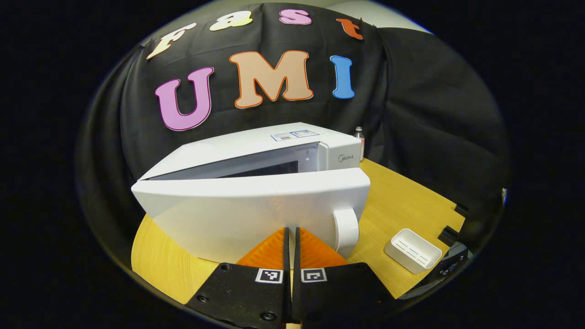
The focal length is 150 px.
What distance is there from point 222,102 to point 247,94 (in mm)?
106

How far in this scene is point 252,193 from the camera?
0.115 m

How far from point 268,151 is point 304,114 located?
50.2cm

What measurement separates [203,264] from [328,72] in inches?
36.50

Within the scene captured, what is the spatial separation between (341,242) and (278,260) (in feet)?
0.215

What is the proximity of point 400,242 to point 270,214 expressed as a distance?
31.1 cm

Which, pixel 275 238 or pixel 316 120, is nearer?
pixel 275 238

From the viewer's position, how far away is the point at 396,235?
0.221 meters

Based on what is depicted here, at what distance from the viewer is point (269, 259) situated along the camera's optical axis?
84mm

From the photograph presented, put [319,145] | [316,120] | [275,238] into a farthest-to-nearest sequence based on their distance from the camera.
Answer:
[316,120] > [319,145] > [275,238]

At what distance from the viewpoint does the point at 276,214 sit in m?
0.126

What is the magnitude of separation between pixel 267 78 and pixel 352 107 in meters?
0.450

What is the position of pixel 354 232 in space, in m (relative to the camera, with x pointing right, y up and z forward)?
(0.058, -0.070, 0.116)

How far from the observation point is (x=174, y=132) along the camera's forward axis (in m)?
0.457

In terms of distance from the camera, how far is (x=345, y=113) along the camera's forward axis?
0.667 m

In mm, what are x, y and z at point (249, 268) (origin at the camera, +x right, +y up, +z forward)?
(-26, -70, 66)

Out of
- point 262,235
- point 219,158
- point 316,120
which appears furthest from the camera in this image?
point 316,120

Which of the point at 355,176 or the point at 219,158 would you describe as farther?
the point at 219,158

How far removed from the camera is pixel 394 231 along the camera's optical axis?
0.260m

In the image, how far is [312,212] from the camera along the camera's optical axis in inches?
5.02

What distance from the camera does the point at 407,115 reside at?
64.3 centimetres

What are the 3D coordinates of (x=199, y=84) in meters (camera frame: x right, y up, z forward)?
(-0.381, 0.381, 0.413)

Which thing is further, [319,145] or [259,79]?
[259,79]
